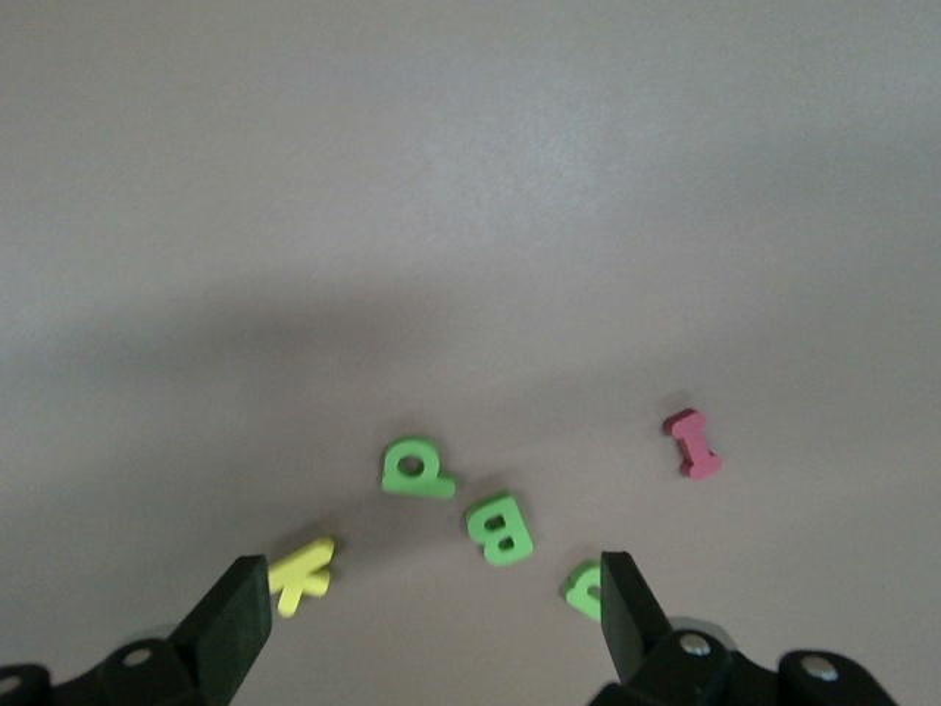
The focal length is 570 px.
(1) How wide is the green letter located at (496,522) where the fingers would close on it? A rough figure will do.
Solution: Maybe 1 in.
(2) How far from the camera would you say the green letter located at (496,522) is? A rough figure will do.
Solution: 10 in.
